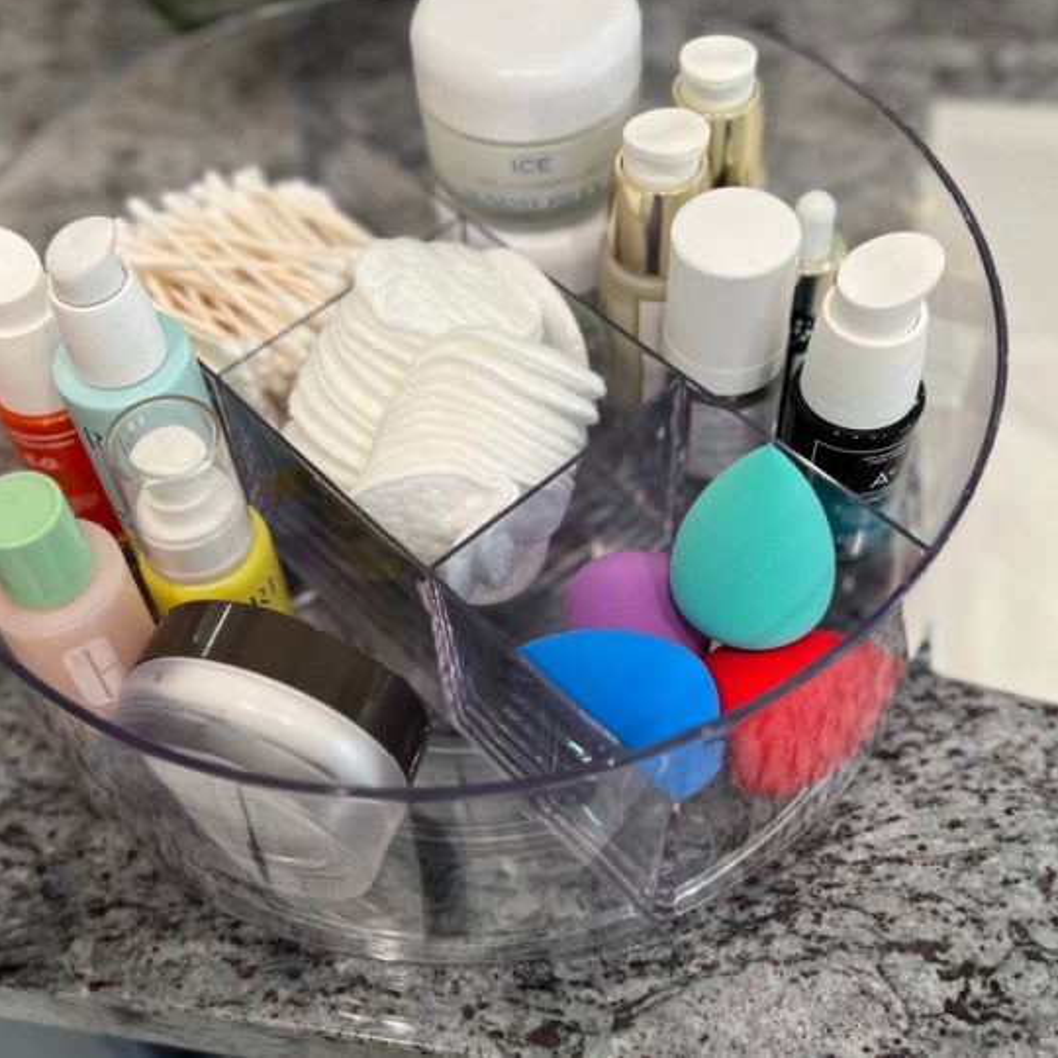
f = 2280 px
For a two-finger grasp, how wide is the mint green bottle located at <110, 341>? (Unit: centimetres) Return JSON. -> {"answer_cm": 3.2}
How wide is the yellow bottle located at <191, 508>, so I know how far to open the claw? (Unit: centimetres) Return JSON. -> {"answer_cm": 3.0}
